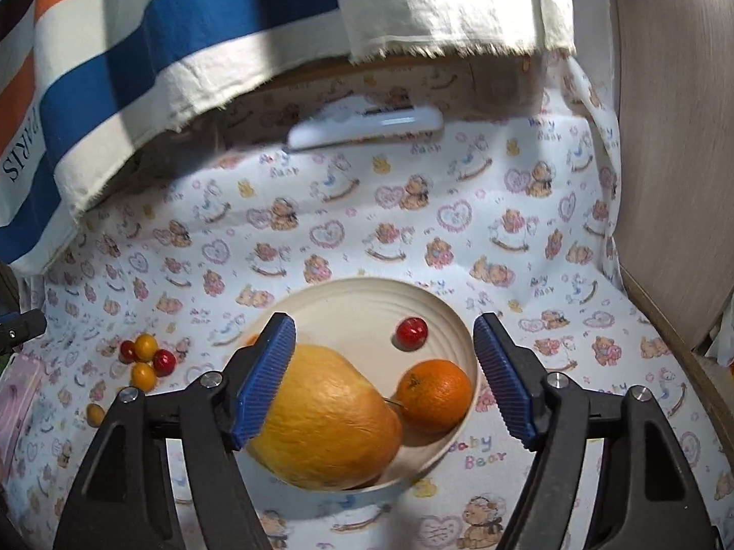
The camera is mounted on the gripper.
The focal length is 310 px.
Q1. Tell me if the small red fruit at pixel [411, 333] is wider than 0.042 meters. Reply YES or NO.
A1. NO

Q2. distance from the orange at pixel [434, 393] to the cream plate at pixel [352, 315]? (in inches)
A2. 5.1 inches

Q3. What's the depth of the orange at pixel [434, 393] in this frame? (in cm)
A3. 16.2 centimeters

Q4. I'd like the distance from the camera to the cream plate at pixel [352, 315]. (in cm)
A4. 27.5 centimeters

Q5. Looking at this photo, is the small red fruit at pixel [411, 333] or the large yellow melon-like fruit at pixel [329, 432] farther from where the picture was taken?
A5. the small red fruit

